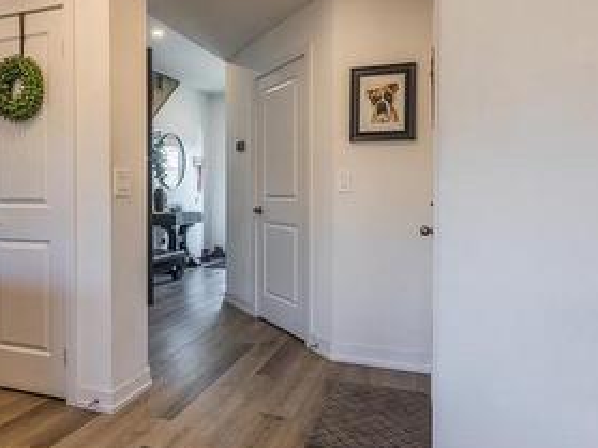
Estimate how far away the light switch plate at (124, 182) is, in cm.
239.4
